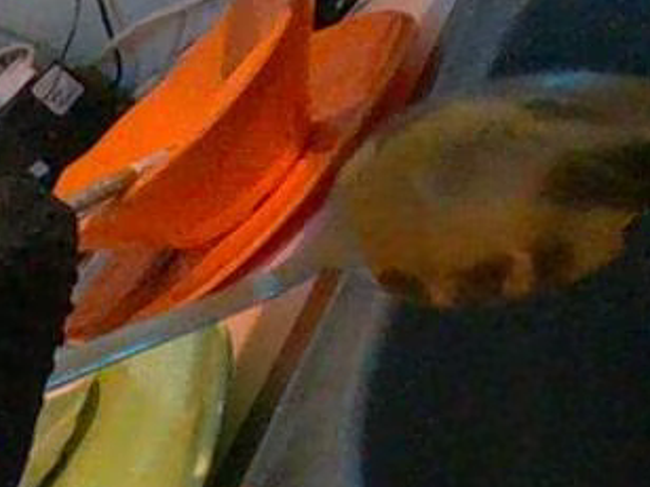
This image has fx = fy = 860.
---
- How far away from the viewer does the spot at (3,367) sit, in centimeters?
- 7.9 cm
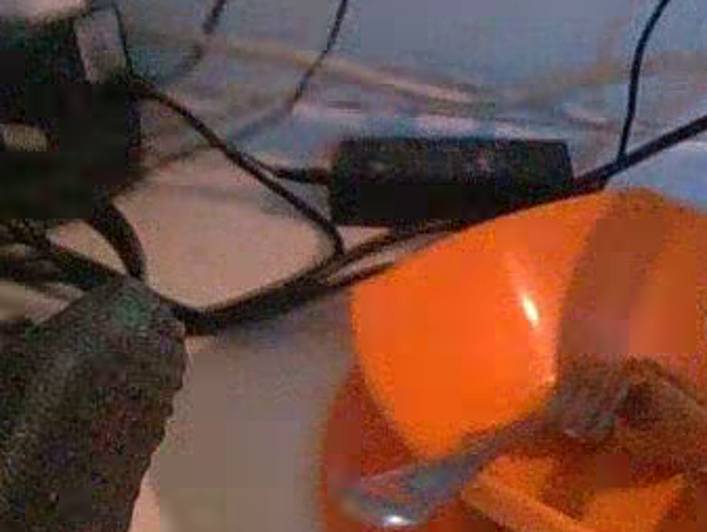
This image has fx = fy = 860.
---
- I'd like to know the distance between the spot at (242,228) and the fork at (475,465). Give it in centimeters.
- 27.9 cm
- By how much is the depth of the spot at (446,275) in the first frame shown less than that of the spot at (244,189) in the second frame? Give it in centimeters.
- 36.6 cm
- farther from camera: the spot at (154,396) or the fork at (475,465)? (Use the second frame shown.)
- the fork at (475,465)
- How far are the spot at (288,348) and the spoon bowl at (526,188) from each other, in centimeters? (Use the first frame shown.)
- 15.2 cm
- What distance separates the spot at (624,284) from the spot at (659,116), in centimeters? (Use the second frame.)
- 14.4 cm
